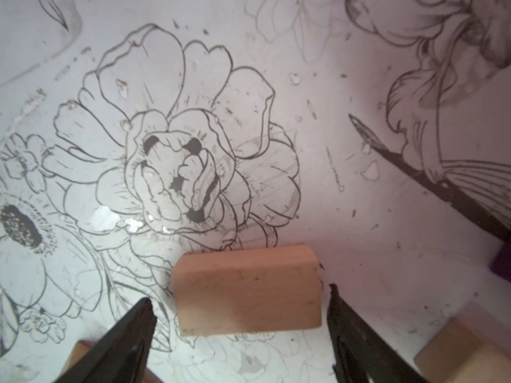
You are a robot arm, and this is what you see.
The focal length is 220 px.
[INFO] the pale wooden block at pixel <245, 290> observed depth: 0.088 m
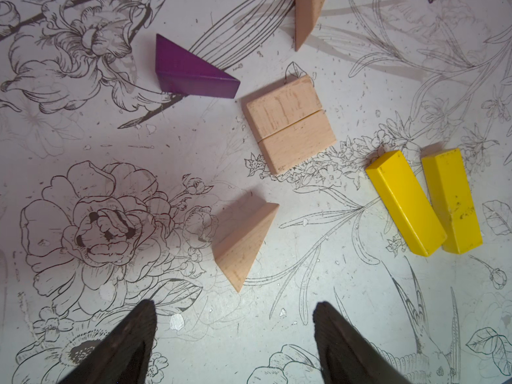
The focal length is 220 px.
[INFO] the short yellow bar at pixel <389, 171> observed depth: 0.194 m
